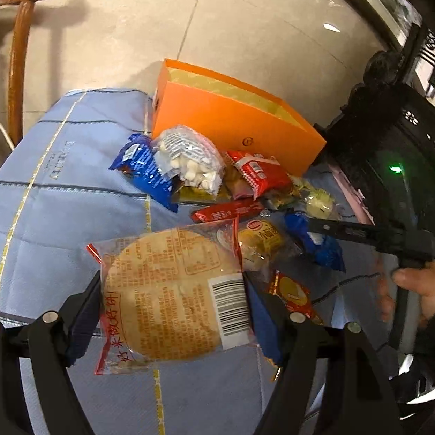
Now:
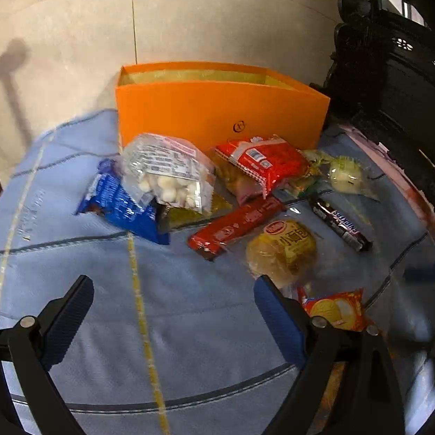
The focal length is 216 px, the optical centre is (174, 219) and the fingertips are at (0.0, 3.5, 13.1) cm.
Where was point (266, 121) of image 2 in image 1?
[269, 143]
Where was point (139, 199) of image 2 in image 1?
[165, 172]
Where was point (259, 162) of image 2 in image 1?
[257, 173]
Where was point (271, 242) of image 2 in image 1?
[253, 236]
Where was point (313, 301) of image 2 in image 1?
[279, 278]
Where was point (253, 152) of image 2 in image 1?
[254, 164]
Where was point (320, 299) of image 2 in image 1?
[282, 277]
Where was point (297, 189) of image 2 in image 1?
[278, 202]
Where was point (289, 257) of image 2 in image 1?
[266, 247]
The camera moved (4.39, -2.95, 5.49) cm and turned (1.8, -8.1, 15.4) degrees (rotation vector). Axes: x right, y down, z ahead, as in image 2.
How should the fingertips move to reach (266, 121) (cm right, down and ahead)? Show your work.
Match in image 1: (269, 143)
Lens distortion: too large to triangulate
Depth ~ 26.5 cm
Right of the camera ~ 13.1 cm
Down from the camera ~ -14.1 cm
From the fingertips = (right, down, depth) - fingertips = (13.1, -14.1, 26.5) - (0.0, 3.5, 13.1) = (13.1, -17.6, 13.4) cm
Between the fingers? no
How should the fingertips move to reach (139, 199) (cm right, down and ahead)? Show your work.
Match in image 1: (165, 172)
Lens distortion: small
Without the rotation = (165, 172) rotated by (-1.8, 8.1, -15.4) degrees = (184, 179)
Disparity in x = 184 - 139 = 45 px
Pixels from centre = 184 - 174 = 10 px
Depth = (focal length * move right - pixels from centre * move ahead) / disparity = (216 * 4.39 - 10 * 5.49) / 45 = (948.24 - 54.9) / 45 = 893.34 / 45 = 19.9 cm
Right of the camera = (x - centre x) * depth / focal length = (139 - 174) * 19.9 / 216 = -3.2 cm
Down from the camera = (y - centre y) * depth / focal length = (199 - 219) * 19.9 / 216 = -1.8 cm
From the fingertips = (right, down, depth) - fingertips = (-3.2, -1.8, 19.9) - (0.0, 3.5, 13.1) = (-3.2, -5.3, 6.8) cm
Between the fingers? no
